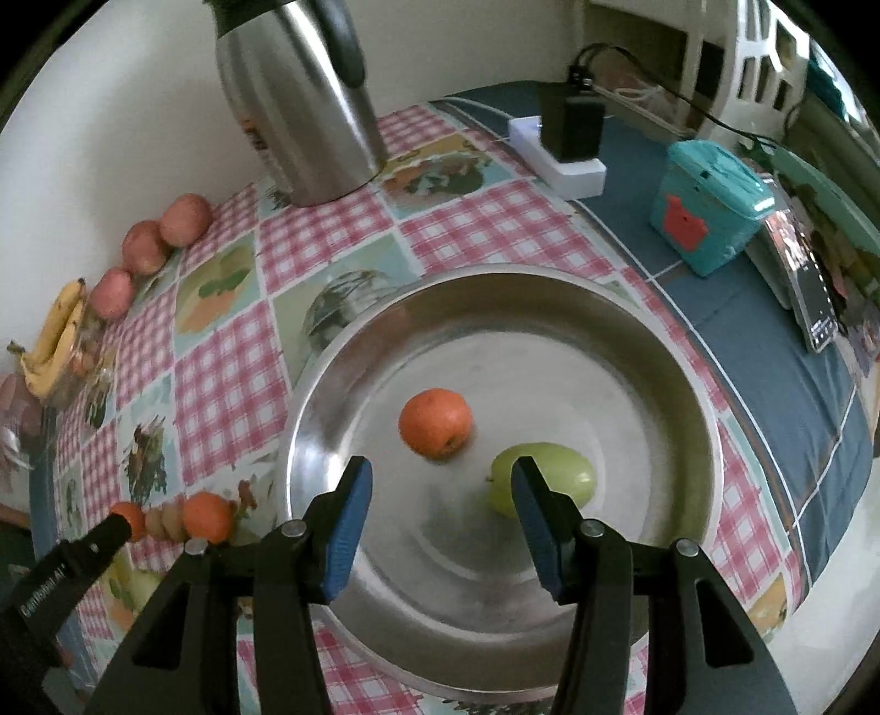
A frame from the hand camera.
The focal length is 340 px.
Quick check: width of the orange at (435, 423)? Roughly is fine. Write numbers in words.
Four centimetres

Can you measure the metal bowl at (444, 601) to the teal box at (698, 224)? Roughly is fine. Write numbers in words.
Twenty-nine centimetres

